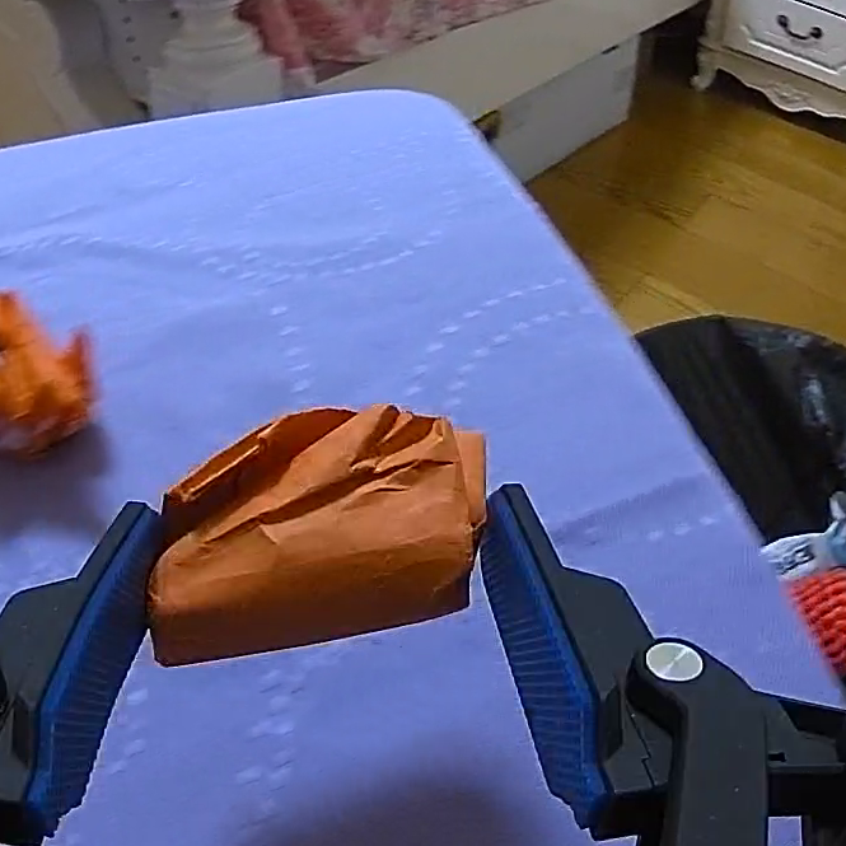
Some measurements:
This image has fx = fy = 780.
Prompt: What's the minimum gripper opening that fits around the tissue wad near (335, 520)?
Response: 0.047 m.

Prompt: Please report the distance between the lens and the white nightstand near (808, 15).
Response: 1.571 m.

Prompt: Range to the tissue wad near (335, 520)?
Response: 0.108 m.

